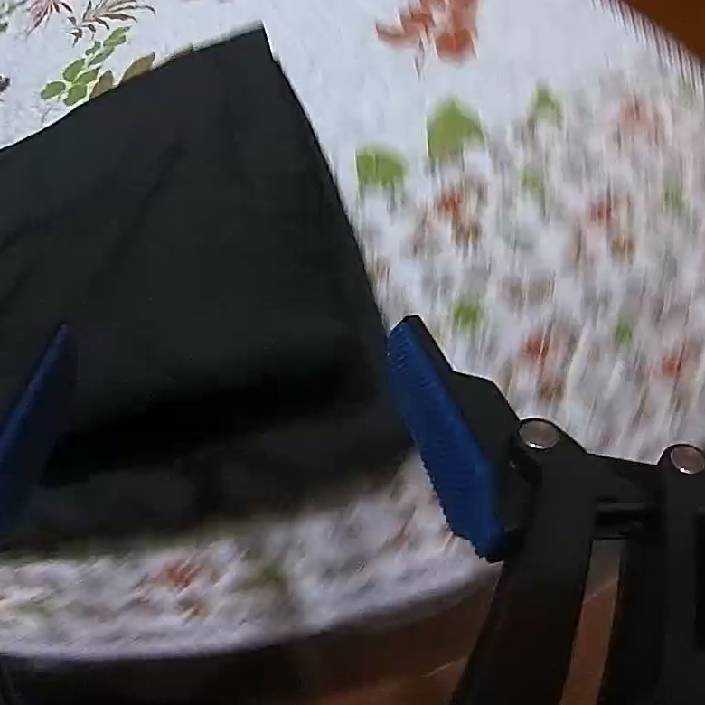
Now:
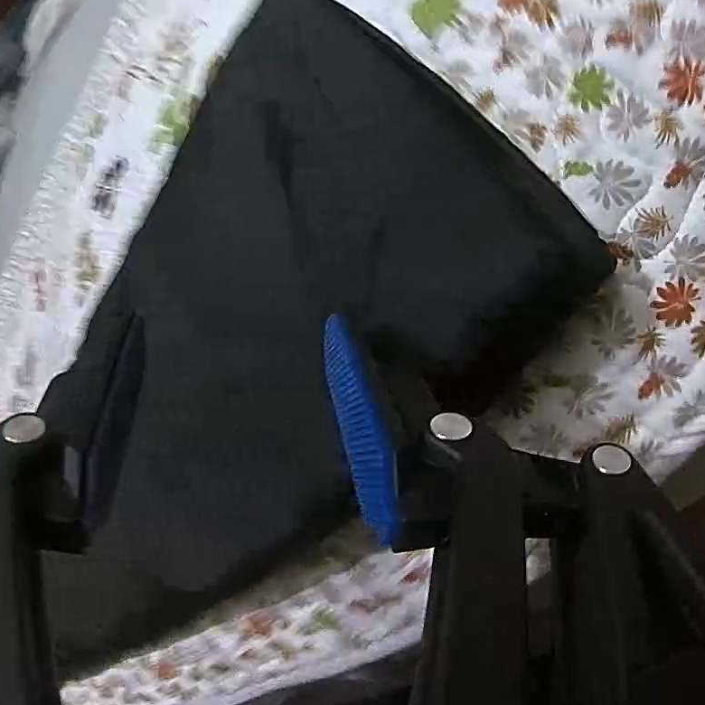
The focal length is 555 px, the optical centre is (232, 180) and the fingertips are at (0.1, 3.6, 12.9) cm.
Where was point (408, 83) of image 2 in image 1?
[315, 204]
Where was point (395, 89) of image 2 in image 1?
[302, 201]
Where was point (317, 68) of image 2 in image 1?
[243, 136]
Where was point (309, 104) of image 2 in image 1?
[214, 158]
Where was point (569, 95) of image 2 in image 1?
[448, 312]
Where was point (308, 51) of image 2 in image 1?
[243, 116]
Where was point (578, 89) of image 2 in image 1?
[457, 311]
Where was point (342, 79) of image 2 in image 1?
[259, 161]
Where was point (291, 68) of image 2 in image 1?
[217, 117]
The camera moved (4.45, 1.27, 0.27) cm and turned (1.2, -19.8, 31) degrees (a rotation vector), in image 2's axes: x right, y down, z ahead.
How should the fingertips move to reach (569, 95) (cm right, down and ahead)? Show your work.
In image 1: (448, 312)
Lens distortion: too large to triangulate
Estimated depth ≈ 13.9 cm
Right of the camera ≈ 9.9 cm
Down from the camera ≈ -2.5 cm
Offset = (right, down, depth) - fingertips = (9.9, -2.5, 13.9) - (0.1, 3.6, 12.9) = (9.8, -6.1, 1.0) cm
Would closing now pinch that exact spot? no
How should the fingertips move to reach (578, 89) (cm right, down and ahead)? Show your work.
In image 1: (457, 311)
Lens distortion: too large to triangulate
Estimated depth ≈ 13.6 cm
Right of the camera ≈ 10.0 cm
Down from the camera ≈ -2.6 cm
Offset = (right, down, depth) - fingertips = (10.0, -2.6, 13.6) - (0.1, 3.6, 12.9) = (9.9, -6.2, 0.7) cm
Would closing now pinch that exact spot? no
